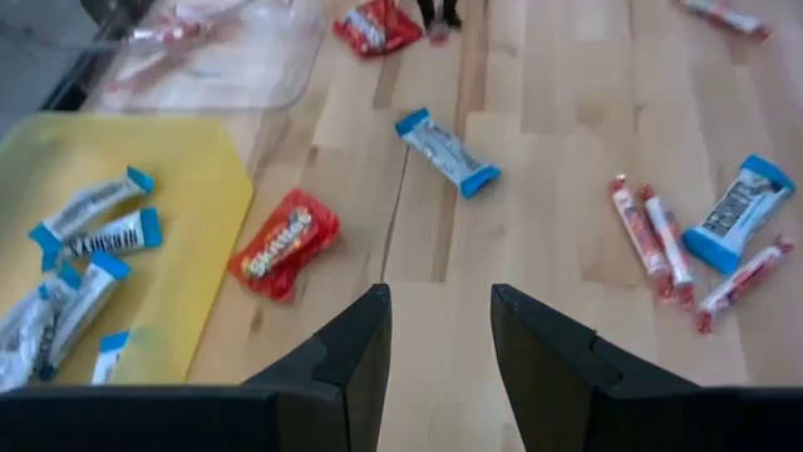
The red packet at 284,241 lies roughly 20.7 cm from the fingertips.
